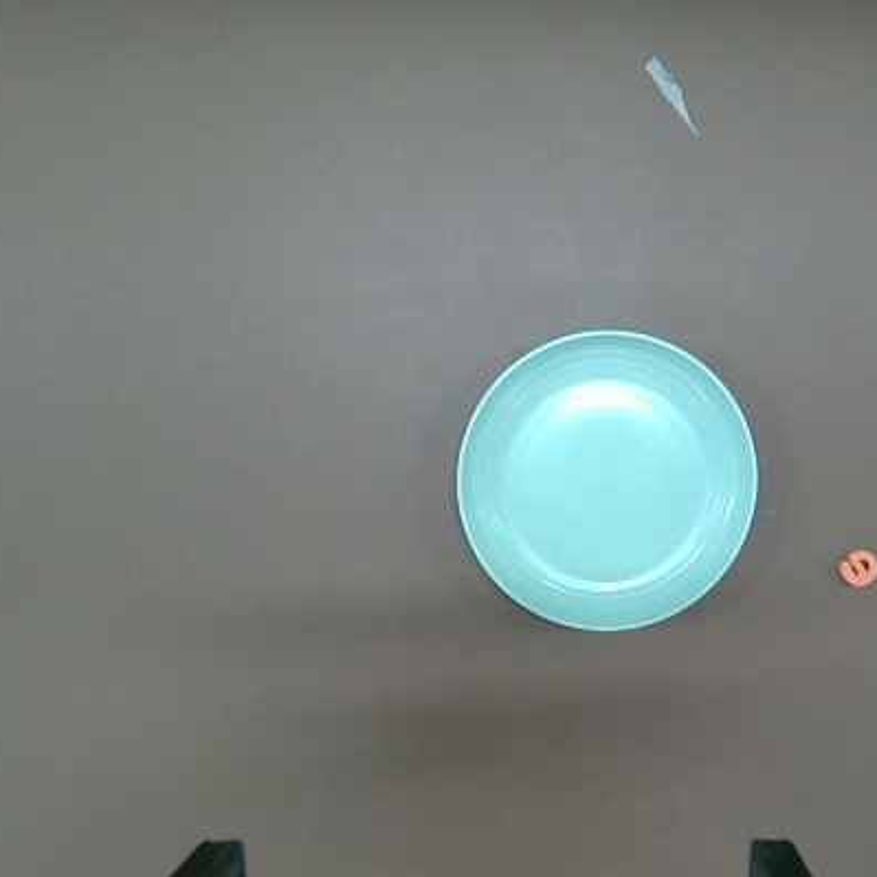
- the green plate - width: 197 mm.
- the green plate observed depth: 575 mm.
